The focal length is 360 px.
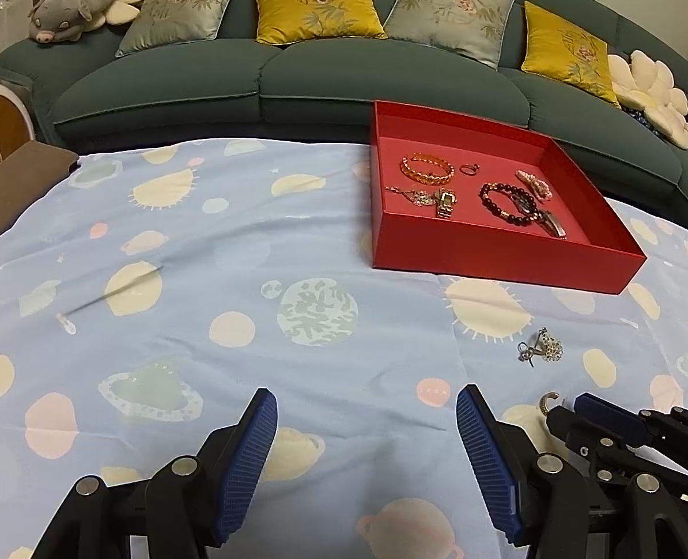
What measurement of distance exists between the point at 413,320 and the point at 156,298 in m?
0.173

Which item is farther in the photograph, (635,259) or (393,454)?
(635,259)

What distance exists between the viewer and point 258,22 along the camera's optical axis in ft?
3.150

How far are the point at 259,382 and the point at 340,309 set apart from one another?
0.070m

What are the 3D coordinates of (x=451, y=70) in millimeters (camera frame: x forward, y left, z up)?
(814, -276, 569)

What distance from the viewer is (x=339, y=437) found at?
0.552 feet

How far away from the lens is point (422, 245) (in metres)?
0.235

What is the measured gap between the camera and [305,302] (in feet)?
0.749

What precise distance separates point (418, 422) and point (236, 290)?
0.142 m

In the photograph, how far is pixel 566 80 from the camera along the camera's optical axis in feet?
3.078

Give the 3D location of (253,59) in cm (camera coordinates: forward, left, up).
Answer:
(79.1, 24.6, 58.2)

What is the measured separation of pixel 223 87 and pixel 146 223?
65.6cm

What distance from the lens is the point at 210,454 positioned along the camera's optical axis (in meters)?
0.080

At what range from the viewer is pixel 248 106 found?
31.27 inches

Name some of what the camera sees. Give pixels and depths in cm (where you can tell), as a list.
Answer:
- brown box (3,189)
- silver flower earring (542,348): 21.3 cm
- green sofa (309,74): 76.2 cm
- red tray (493,256): 23.8 cm

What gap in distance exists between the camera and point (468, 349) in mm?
210

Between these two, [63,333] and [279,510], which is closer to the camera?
[279,510]

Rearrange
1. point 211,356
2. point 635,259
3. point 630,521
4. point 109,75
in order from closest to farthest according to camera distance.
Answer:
point 630,521 → point 211,356 → point 635,259 → point 109,75
